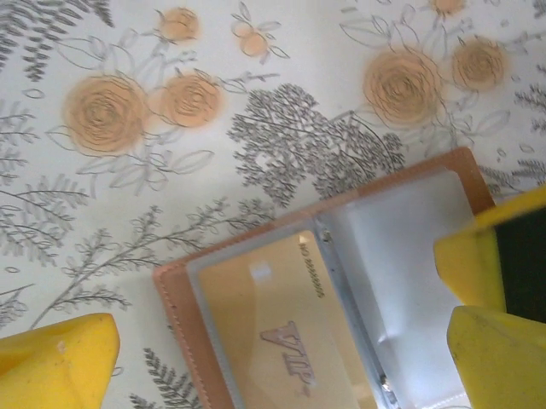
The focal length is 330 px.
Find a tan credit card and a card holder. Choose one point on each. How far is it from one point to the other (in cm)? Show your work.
Tan credit card: at (275, 308), depth ≈ 14.7 cm
Card holder: at (321, 308), depth ≈ 14.6 cm
Gap across the image ≈ 2.0 cm
Depth gap = 14.7 − 14.6 = 0.1 cm
Straight-line distance = √(gap across the image² + depth gap²) = √(2.0² + 0.1²) = 2.0 cm
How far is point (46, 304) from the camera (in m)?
0.151
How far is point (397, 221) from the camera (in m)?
0.154
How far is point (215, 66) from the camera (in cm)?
16.4
